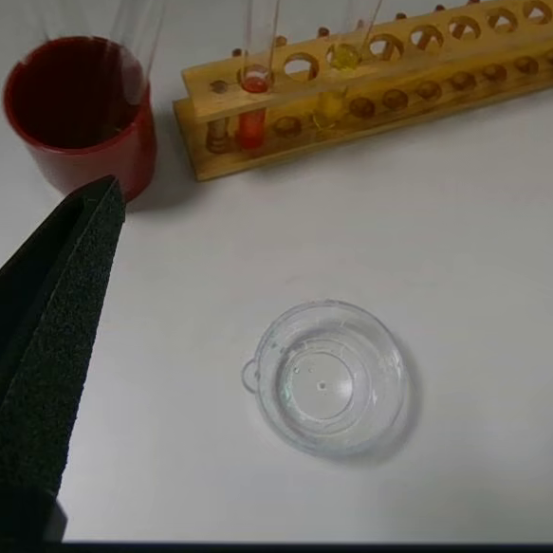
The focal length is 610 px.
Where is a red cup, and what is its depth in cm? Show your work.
Position in the image: (56, 96)
Opposite edges: (41, 46), (138, 193)
Size in the image = √((138 − 41)² + (193 − 46)²) = 176 px
Actual size ≈ 10.7 cm
Distance from the camera = focal length × actual size / size in the image = 610 × 10.7 / 176 = 37.1 cm
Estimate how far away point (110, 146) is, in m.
0.34
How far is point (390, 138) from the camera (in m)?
0.47
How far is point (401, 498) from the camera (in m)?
0.37
